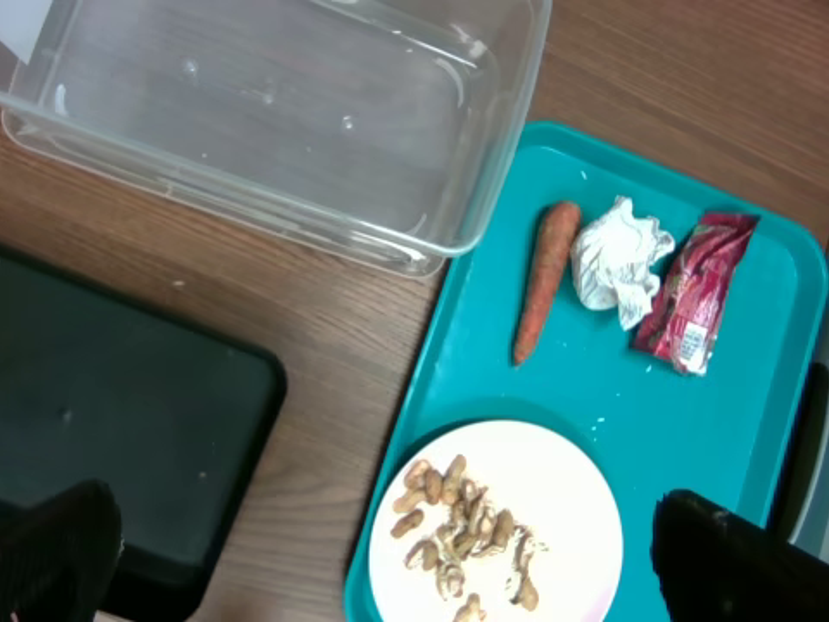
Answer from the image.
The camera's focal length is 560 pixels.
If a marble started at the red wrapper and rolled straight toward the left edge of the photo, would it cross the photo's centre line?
yes
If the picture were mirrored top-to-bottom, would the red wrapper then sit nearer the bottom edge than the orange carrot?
no
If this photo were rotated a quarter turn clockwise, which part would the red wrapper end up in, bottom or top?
bottom
